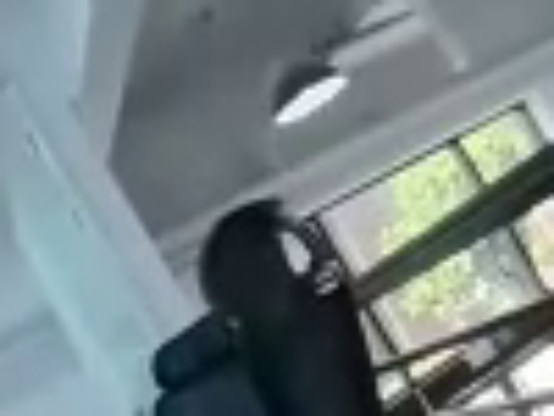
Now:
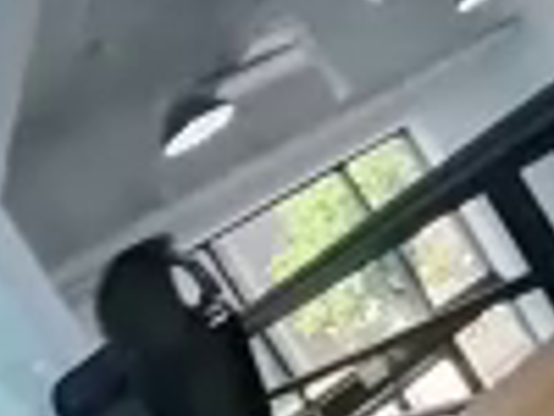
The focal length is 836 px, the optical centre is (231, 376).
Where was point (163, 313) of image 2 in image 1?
[270, 281]
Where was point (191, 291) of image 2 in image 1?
[299, 258]
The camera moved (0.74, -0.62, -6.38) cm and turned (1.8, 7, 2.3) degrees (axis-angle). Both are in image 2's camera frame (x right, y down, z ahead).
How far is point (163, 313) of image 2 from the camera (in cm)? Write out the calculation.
In image 1: (270, 281)
Lens distortion: small
With the camera's turn undone = (270, 281) rotated by (-1.8, -7, -2.3) degrees = (164, 308)
Disparity in y = 308 - 313 = -5 px, too small to triangulate
Depth by eye ≈ 141.1 cm
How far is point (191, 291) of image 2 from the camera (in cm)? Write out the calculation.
In image 1: (299, 258)
Lens distortion: small
With the camera's turn undone = (299, 258) rotated by (-1.8, -7, -2.3) degrees = (192, 284)
Disparity in y = 284 - 291 = -7 px, too small to triangulate
Depth by eye ≈ 150.5 cm
